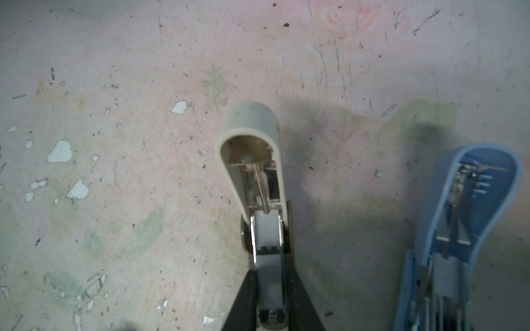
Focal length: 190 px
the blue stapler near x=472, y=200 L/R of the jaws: right
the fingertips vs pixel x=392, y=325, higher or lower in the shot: higher
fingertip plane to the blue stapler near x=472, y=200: 1.4cm
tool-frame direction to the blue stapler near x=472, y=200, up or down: up
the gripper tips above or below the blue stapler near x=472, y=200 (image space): below
